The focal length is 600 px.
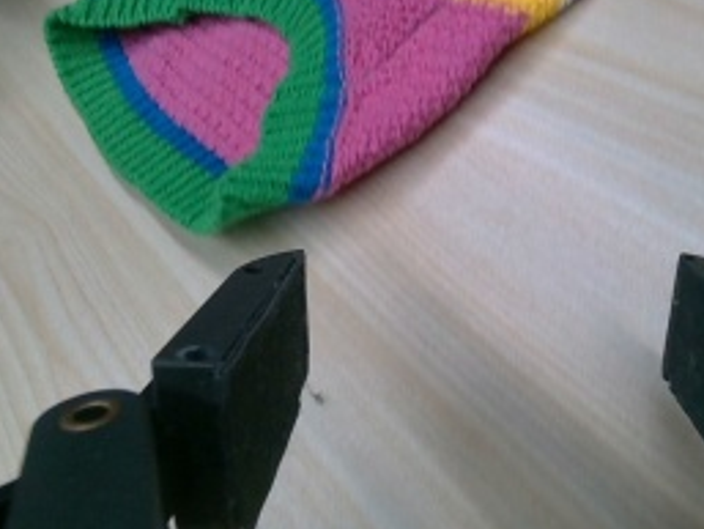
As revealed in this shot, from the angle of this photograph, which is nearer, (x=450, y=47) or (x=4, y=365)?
(x=450, y=47)

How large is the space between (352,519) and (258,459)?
5.2 centimetres

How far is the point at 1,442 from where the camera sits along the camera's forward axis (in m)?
0.169

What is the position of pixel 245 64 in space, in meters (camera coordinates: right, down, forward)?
(-0.034, -0.064, 0.195)

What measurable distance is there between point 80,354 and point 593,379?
13.4 cm

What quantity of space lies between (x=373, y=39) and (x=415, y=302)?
3.11 inches

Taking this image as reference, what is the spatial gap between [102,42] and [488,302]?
0.593 feet

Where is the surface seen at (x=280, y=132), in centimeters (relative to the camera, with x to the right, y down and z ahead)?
(-1.9, -3.6, 16.5)

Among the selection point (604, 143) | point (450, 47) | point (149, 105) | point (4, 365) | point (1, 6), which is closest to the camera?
point (604, 143)

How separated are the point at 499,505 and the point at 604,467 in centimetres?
2.1

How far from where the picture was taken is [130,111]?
207 mm

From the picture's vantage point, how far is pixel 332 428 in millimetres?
132

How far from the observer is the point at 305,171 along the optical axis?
0.496 feet

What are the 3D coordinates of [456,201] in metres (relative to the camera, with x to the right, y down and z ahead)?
(0.026, -0.016, 0.145)

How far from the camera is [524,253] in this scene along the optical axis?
0.430ft

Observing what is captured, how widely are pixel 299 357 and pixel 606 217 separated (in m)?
0.075

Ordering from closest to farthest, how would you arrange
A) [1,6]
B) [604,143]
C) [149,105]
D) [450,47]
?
[604,143]
[450,47]
[149,105]
[1,6]

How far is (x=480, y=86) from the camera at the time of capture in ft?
0.516

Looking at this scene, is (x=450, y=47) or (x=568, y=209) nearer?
(x=568, y=209)

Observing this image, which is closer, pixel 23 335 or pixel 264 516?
pixel 264 516

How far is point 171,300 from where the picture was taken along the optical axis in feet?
0.552

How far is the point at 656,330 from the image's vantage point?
112 millimetres

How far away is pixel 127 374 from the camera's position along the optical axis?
16.2 centimetres
